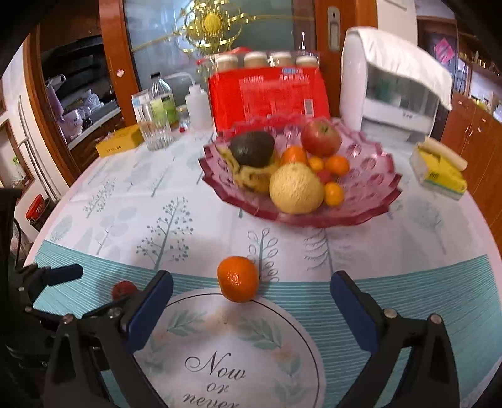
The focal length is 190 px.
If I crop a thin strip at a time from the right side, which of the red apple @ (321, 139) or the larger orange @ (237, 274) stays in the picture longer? The larger orange
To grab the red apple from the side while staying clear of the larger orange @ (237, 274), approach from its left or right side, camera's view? Right
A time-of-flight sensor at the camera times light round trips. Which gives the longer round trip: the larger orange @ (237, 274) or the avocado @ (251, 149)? The avocado
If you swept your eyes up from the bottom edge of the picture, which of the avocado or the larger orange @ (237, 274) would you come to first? The larger orange
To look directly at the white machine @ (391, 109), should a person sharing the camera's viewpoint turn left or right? Right
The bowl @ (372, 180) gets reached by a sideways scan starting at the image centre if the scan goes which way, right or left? Right
